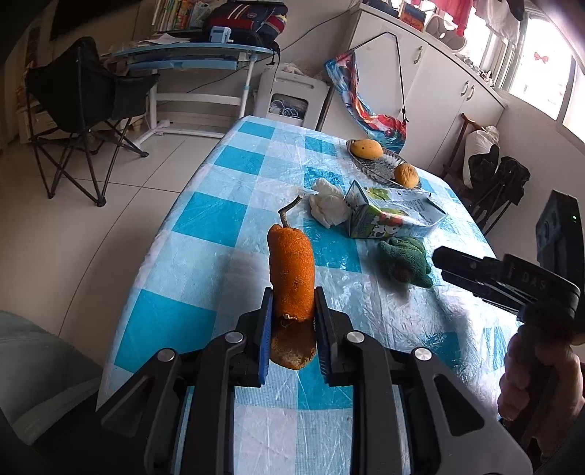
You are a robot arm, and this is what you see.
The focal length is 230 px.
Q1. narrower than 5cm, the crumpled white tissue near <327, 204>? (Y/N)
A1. Y

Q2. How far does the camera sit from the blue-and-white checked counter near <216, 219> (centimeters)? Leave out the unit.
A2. 18.9

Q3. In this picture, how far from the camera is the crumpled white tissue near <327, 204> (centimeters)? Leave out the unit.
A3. 22.0

